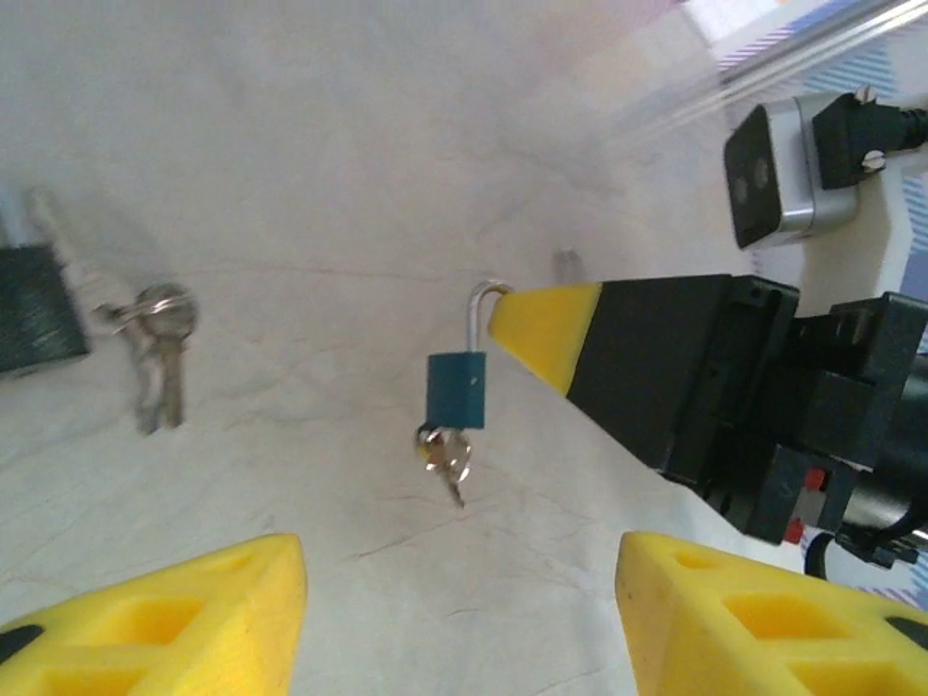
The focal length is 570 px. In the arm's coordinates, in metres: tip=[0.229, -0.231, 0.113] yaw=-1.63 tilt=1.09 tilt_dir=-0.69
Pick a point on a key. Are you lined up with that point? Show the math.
Key: at (166, 305)
Spot straight below the gripper: (191, 560)
Offset right in the picture ≈ -0.019 m
Offset up in the picture ≈ 0.068 m
Picture right, in the arm's axes = (cos(yaw), sin(yaw)) = (cos(-1.63), sin(-1.63)) = (-0.059, -0.998)
Picture up, in the arm's axes = (-sin(yaw), cos(yaw)) = (0.998, -0.059)
Move = offset right × picture right + offset up × picture up = -0.019 × (-0.059, -0.998) + 0.068 × (0.998, -0.059) = (0.069, 0.015) m
New position = tip + move = (0.229, -0.231) + (0.069, 0.015) = (0.298, -0.216) m
Length of the move = √(0.069² + 0.015²) = 0.071 m
Lined up (within 0.02 m)? 0.071 ≥ 0.02, so no
